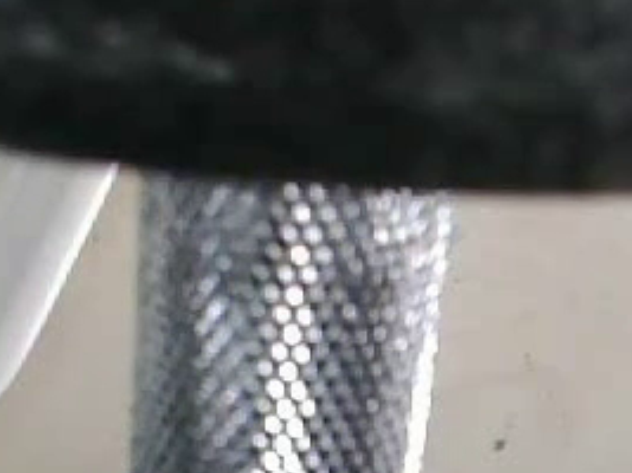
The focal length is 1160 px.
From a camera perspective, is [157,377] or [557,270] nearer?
[157,377]

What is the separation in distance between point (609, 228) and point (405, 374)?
0.12 metres

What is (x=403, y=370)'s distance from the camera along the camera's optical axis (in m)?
0.09

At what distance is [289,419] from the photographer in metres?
0.09

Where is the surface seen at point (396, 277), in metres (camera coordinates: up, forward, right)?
(-0.003, 0.087, 0.006)

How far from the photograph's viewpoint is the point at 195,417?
88 mm

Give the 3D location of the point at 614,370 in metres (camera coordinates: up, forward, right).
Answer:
(-0.023, 0.204, 0.051)

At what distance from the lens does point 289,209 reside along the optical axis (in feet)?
0.27

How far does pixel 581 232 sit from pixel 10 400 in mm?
102

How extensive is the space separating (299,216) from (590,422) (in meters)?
0.13

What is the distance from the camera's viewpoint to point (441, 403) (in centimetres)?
20.0

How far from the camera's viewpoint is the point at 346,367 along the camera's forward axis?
0.09 metres

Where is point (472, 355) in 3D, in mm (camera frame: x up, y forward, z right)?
(-21, 201, 27)

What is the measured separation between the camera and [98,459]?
0.19 meters

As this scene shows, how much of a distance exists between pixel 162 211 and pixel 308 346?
0.01 meters

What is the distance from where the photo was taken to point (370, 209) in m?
0.09

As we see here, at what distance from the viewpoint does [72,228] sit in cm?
19.5
